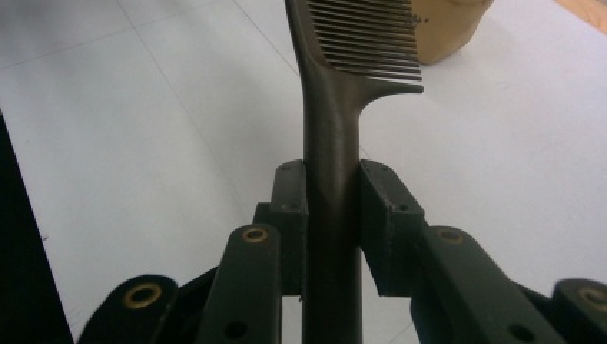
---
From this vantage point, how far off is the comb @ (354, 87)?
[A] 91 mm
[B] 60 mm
[A]
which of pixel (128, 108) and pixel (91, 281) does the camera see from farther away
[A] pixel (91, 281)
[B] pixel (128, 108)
[B]
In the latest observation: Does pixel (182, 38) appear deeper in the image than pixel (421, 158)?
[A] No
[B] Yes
[B]
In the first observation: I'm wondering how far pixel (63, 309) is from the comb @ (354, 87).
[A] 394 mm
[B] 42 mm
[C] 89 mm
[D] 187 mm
[D]
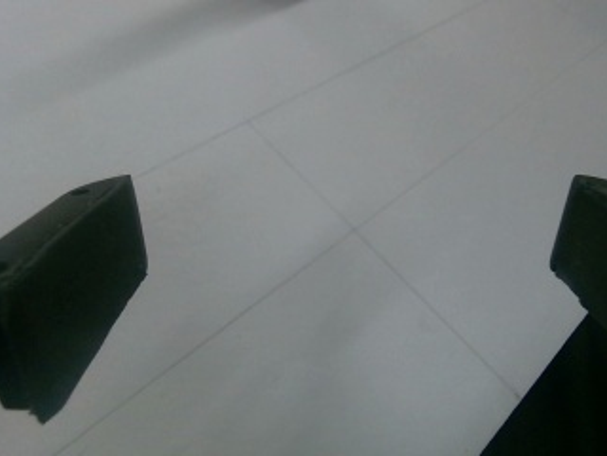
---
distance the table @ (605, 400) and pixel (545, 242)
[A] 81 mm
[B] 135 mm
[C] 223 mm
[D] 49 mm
[A]
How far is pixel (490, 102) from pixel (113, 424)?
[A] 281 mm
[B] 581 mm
[A]
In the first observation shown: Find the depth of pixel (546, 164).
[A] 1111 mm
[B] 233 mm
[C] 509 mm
[B]
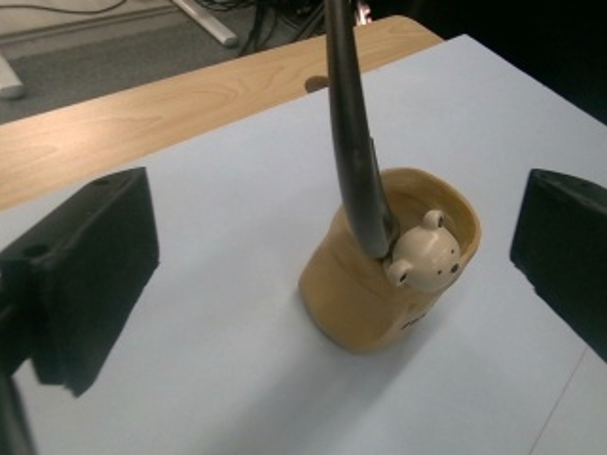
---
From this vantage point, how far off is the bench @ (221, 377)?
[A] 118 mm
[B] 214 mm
[B]
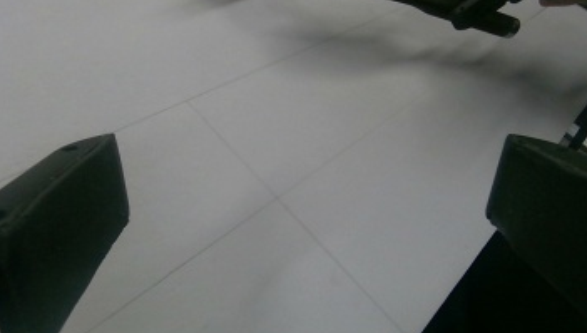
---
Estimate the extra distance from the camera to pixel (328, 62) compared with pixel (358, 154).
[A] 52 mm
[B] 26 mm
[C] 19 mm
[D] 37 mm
[A]
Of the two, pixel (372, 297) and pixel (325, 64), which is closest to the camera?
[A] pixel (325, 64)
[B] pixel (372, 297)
[B]
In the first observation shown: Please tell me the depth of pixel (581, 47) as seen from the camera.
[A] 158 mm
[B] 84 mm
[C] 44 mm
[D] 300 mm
[D]
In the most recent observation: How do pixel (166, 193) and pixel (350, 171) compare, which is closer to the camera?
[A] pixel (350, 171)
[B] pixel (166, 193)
[B]
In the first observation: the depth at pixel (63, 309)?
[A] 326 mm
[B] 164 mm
[B]
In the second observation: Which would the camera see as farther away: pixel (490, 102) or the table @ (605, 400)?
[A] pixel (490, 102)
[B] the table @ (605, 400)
[A]
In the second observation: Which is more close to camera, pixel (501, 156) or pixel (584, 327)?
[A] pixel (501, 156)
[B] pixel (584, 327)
[B]
